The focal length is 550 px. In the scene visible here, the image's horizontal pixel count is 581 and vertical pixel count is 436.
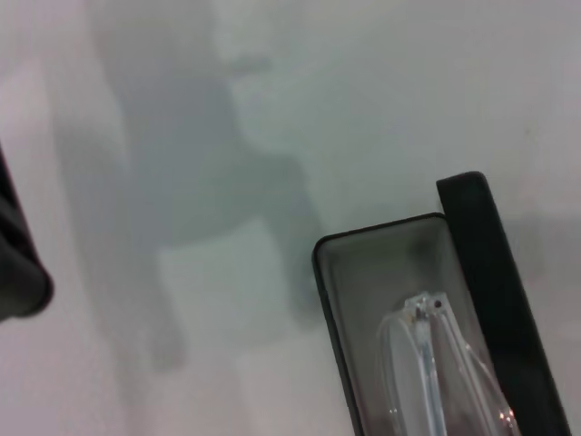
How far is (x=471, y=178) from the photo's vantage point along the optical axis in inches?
7.54

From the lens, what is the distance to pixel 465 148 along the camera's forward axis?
27.2 cm

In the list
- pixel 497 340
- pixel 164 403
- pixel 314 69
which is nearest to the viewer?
pixel 497 340

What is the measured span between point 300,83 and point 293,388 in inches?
5.71

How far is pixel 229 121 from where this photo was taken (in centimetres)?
26.5

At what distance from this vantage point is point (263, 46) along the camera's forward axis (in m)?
0.278

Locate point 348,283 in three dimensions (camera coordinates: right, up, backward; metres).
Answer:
(0.023, -0.029, -0.245)

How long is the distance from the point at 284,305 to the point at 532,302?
0.114 m

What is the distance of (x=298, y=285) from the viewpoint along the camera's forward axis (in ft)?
0.805

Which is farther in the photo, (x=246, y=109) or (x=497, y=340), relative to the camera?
(x=246, y=109)

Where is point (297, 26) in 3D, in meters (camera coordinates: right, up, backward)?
(0.000, 0.099, -0.283)

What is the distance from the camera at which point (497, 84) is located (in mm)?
283

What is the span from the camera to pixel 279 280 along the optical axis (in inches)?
9.66

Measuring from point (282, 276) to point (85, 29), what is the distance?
0.510ft

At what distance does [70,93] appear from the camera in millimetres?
262

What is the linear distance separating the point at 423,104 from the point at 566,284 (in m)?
0.109

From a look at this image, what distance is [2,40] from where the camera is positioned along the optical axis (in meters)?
0.268

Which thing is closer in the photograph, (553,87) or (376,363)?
(376,363)

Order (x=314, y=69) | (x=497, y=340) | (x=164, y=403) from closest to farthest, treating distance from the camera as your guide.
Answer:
1. (x=497, y=340)
2. (x=164, y=403)
3. (x=314, y=69)

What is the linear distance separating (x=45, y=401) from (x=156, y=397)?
0.143 ft

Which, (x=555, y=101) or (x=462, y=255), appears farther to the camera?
(x=555, y=101)

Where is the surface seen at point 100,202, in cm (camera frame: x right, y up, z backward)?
(-8.8, 0.8, -24.8)

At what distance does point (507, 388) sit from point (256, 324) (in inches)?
4.22
